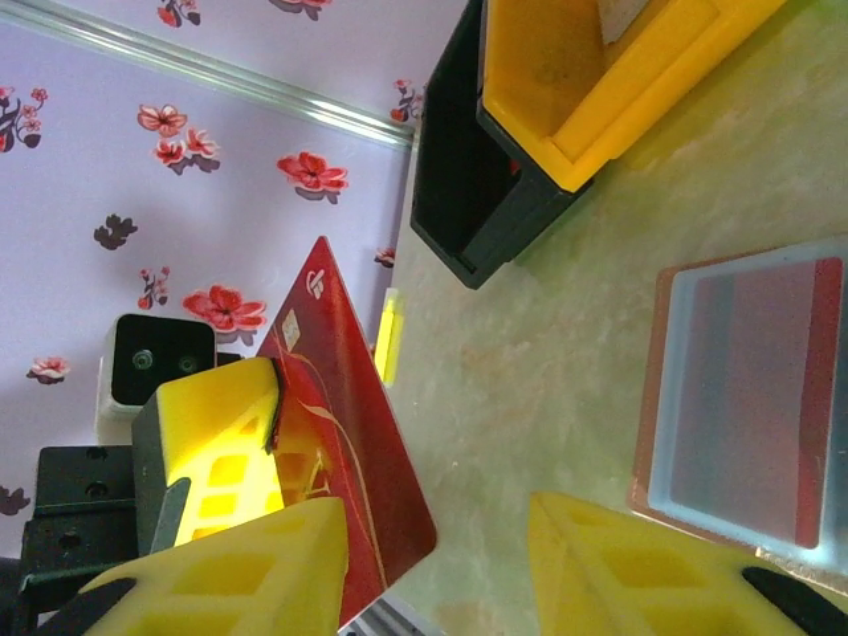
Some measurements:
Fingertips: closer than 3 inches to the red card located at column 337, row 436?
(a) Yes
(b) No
a
